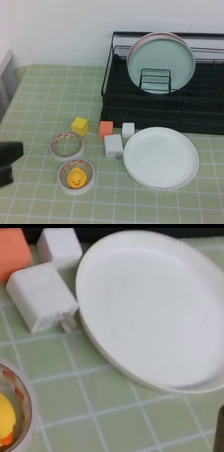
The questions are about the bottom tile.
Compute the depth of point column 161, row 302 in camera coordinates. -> 54.6cm
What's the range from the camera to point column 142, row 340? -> 51.0cm
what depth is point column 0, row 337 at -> 45.0cm
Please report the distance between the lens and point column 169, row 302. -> 55.0cm
